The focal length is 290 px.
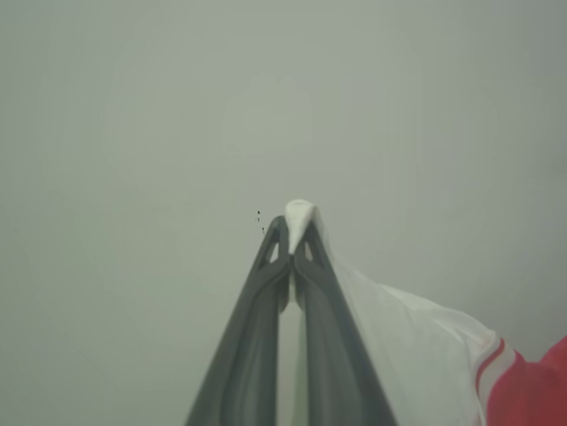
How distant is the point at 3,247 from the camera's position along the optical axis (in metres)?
0.361

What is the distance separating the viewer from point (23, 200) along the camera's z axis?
0.365 m

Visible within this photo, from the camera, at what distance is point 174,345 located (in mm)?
395

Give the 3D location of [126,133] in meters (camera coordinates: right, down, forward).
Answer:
(-0.202, -0.103, 0.379)

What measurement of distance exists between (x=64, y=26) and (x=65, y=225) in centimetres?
25.2

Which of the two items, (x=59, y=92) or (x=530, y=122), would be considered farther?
(x=530, y=122)

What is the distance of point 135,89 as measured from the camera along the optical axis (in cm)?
37.6

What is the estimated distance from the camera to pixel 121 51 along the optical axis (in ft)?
1.213

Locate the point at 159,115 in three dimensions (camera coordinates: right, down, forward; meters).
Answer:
(-0.162, -0.128, 0.381)

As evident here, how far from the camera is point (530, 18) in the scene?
39.8cm

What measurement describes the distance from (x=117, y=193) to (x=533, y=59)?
64.1 centimetres

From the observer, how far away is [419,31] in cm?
39.6

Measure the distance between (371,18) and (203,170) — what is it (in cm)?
32.0

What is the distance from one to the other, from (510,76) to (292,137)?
35.5 cm

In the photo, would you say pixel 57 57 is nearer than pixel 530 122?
Yes

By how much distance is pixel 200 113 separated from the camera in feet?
1.264

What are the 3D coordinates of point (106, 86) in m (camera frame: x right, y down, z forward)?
(-0.227, -0.162, 0.372)

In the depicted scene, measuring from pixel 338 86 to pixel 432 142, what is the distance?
0.535 feet

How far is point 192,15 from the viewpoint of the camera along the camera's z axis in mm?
374

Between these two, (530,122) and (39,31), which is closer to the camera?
(39,31)

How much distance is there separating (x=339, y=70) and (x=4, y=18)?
0.433m
